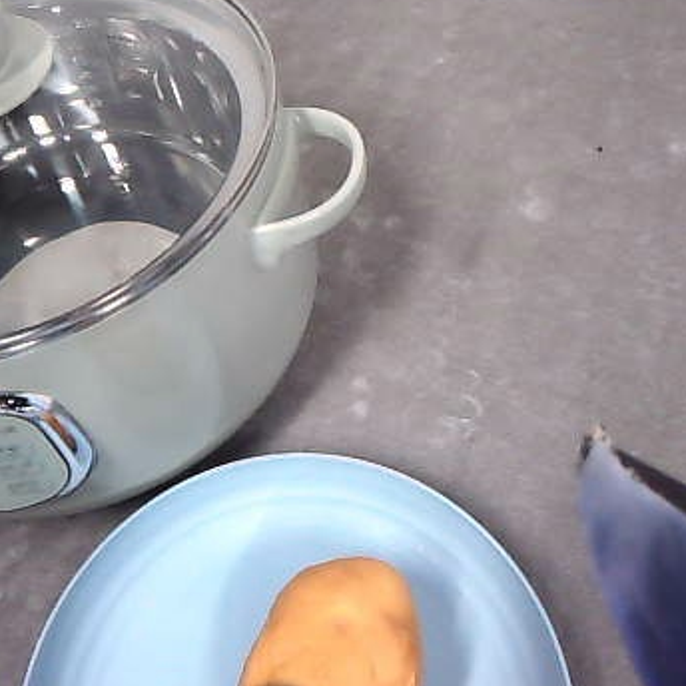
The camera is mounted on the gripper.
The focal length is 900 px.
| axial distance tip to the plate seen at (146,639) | 17.2 cm |
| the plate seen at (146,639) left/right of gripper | left |
